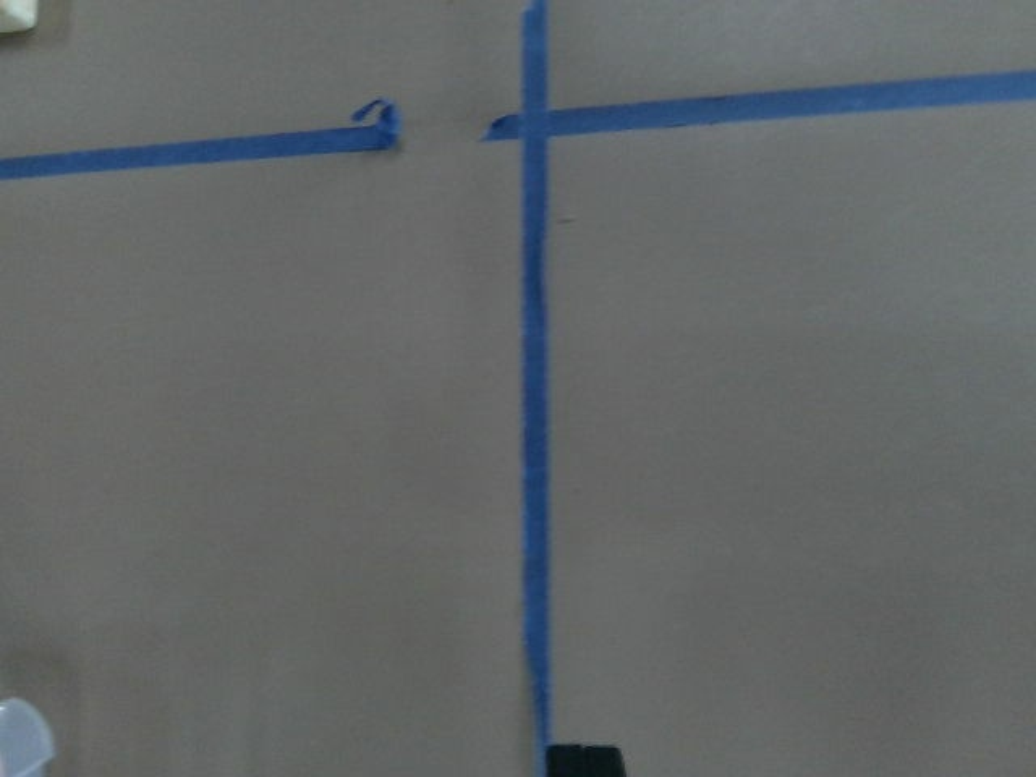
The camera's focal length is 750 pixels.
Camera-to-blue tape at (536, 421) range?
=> The camera is 27.5 centimeters from the blue tape at (536, 421).
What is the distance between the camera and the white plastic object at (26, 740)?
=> Approximately 30.9 centimeters.
